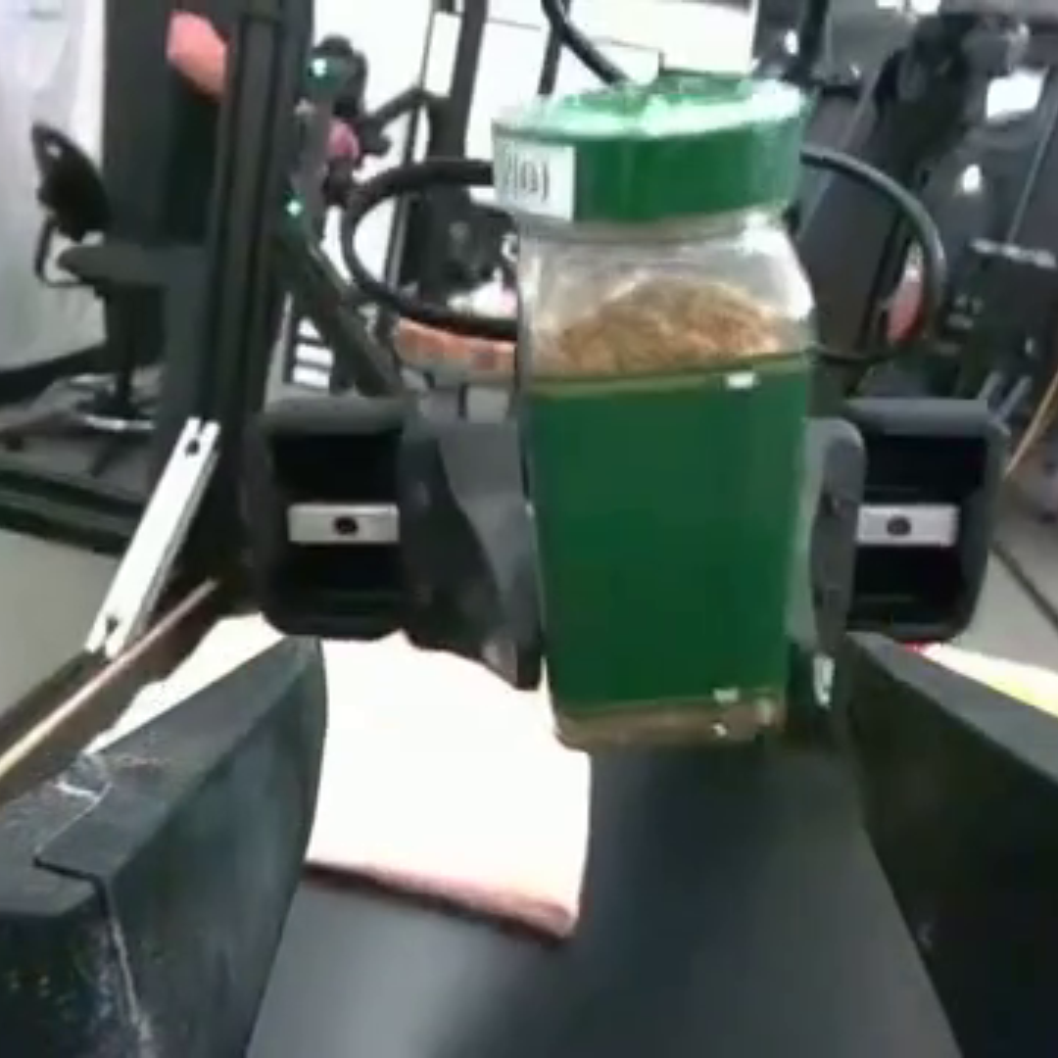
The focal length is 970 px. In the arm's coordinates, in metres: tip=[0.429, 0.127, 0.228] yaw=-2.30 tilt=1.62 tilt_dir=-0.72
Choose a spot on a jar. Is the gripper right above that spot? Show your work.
Jar: at (645, 171)
Spot straight below the gripper: below the image
Gap right in the image ≈ -0.005 m
Gap up in the image ≈ 0.040 m
Image right, in the arm's axes = (cos(yaw), sin(yaw)) = (cos(-2.30), sin(-2.30)) = (-0.666, -0.746)
Image up, in the arm's axes = (-sin(yaw), cos(yaw)) = (0.746, -0.666)
Move = gap right × image right + gap up × image up = -0.005 × (-0.666, -0.746) + 0.040 × (0.746, -0.666) = (0.033, -0.023) m
New position = tip + move = (0.429, 0.127) + (0.033, -0.023) = (0.462, 0.104) m
Length of the move = √(0.033² + (-0.023)²) = 0.040 m
Lined up (within 0.02 m)? 0.040 ≥ 0.02, so no
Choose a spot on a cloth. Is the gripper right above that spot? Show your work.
Cloth: at (454, 789)
Spot straight below the gripper: below the image
Gap right in the image ≈ 0.002 m
Gap up in the image ≈ 0.295 m
Image right, in the arm's axes = (cos(yaw), sin(yaw)) = (cos(-2.30), sin(-2.30)) = (-0.666, -0.746)
Image up, in the arm's axes = (-sin(yaw), cos(yaw)) = (0.746, -0.666)
Move = gap right × image right + gap up × image up = 0.002 × (-0.666, -0.746) + 0.295 × (0.746, -0.666) = (0.219, -0.198) m
New position = tip + move = (0.429, 0.127) + (0.219, -0.198) = (0.648, -0.071) m
Length of the move = √(0.219² + (-0.198)²) = 0.295 m
Lined up (within 0.02 m)? 0.295 ≥ 0.02, so no
